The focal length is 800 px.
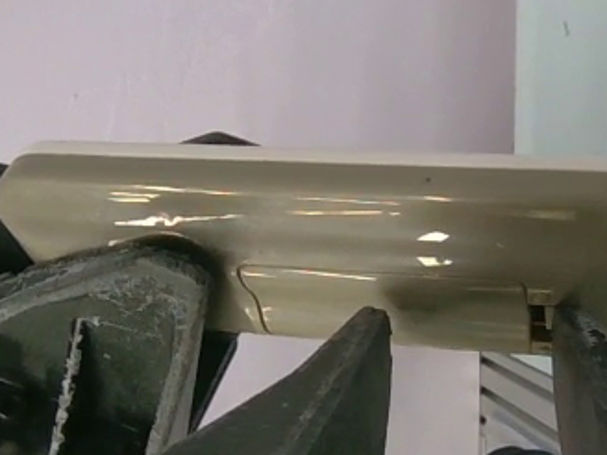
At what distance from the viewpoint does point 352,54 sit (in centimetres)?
71.3

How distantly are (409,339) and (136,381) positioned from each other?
6.1 cm

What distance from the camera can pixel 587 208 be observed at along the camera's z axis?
0.420ft

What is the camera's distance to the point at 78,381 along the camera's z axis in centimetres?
18.6

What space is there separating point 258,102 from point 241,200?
1.832ft

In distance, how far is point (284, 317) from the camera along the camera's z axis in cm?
16.7

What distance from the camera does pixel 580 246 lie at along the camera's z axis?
0.431 feet

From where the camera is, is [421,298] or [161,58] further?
[161,58]

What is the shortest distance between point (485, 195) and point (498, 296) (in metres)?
0.021

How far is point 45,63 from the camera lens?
672mm

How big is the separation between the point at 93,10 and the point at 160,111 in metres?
0.091

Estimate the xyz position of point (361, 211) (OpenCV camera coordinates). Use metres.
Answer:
(0.011, -0.003, 0.144)

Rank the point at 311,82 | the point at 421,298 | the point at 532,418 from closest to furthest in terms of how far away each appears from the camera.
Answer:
the point at 421,298 < the point at 532,418 < the point at 311,82

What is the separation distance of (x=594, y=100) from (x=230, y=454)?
524mm

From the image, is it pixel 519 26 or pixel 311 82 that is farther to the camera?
pixel 311 82

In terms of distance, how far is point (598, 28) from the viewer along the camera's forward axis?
1.776ft

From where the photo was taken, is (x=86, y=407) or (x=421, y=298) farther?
(x=86, y=407)

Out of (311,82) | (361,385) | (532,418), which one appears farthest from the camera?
(311,82)

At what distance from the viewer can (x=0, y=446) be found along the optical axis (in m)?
0.202

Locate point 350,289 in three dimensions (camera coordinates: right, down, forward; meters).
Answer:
(0.010, 0.012, 0.155)

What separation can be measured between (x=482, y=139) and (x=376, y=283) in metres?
0.614

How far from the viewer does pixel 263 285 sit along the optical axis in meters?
0.163

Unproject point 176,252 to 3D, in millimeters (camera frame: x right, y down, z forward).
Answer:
(-24, 5, 165)
